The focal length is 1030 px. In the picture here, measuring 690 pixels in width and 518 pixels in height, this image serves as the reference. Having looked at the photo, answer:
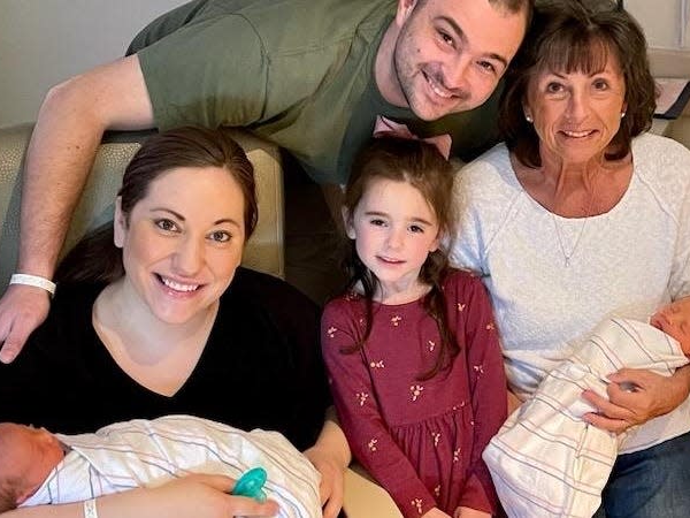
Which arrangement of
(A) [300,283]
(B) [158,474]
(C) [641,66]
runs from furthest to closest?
1. (A) [300,283]
2. (C) [641,66]
3. (B) [158,474]

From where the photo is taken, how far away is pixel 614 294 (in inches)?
65.3

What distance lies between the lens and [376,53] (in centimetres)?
171

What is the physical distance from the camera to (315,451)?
1.53 meters

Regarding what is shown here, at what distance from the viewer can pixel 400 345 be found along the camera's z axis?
158 centimetres

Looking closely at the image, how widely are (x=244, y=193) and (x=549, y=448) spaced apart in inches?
22.9

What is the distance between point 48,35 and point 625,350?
2.04 metres

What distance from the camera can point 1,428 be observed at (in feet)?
4.32

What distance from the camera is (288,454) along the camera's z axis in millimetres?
1439

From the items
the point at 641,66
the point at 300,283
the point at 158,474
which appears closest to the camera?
the point at 158,474

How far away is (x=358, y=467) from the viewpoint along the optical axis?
1.57 meters

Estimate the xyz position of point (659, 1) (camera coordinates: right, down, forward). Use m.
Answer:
(0.67, -0.55, 2.22)

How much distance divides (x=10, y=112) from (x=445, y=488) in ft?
6.90

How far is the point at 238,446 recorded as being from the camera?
142 centimetres

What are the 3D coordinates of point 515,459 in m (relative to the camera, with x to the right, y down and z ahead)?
(0.25, 0.29, 1.52)

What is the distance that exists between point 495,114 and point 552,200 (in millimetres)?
217

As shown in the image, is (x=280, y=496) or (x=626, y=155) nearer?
(x=280, y=496)

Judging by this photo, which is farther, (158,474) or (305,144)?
(305,144)

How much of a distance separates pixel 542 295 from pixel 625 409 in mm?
222

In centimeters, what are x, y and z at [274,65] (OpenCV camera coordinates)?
(-11, -31, 164)

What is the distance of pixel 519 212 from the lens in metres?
1.66

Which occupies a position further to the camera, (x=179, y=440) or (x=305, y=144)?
(x=305, y=144)

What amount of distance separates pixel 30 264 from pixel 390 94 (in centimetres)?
63
